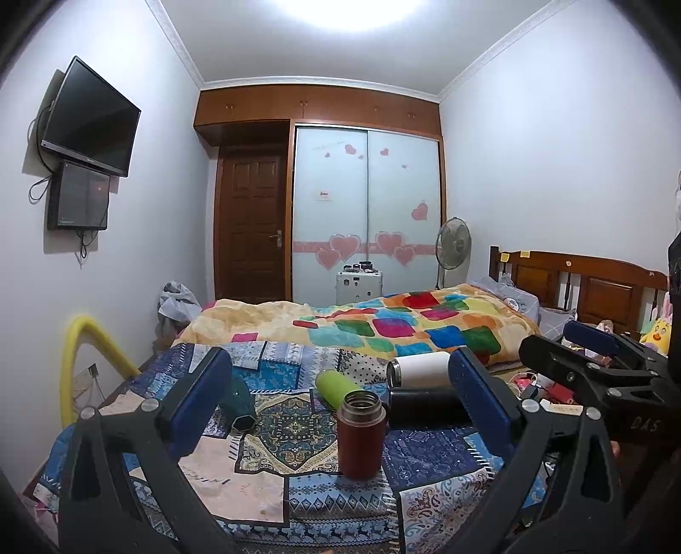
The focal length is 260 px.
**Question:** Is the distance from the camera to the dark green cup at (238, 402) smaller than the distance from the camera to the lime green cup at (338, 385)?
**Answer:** Yes

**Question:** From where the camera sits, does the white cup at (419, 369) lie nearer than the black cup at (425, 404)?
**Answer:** No

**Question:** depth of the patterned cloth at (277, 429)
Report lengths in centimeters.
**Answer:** 38.5 cm

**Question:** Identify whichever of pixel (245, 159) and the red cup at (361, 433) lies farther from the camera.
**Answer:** Pixel (245, 159)

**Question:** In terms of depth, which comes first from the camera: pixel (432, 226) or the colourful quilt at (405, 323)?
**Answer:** The colourful quilt at (405, 323)

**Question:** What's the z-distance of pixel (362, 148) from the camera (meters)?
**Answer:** 2.311 m

